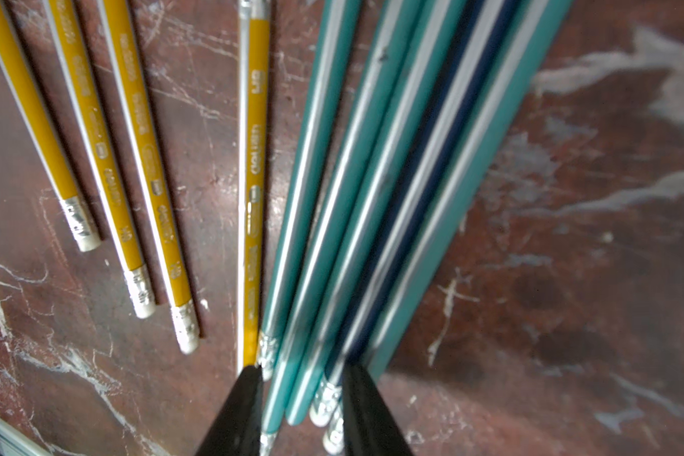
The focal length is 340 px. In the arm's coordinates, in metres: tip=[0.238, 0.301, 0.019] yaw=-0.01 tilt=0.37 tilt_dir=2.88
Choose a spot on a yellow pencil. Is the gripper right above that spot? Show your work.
Yellow pencil: pixel (37, 120)
Where the gripper would land: (313, 356)
Gap right in the picture ≈ -0.097 m
Gap up in the picture ≈ 0.060 m
Picture right, in the arm's axes = (cos(yaw), sin(yaw)) = (cos(-0.01), sin(-0.01)) = (1.000, -0.010)
Picture up, in the arm's axes = (-sin(yaw), cos(yaw)) = (0.010, 1.000)
Move = gap right × picture right + gap up × picture up = -0.097 × (1.000, -0.010) + 0.060 × (0.010, 1.000) = (-0.096, 0.061) m
New position = tip + move = (0.238, 0.301) + (-0.096, 0.061) = (0.142, 0.362) m
Length of the move = √((-0.096)² + 0.061²) = 0.114 m
Lined up (within 0.02 m)? 0.114 ≥ 0.02, so no
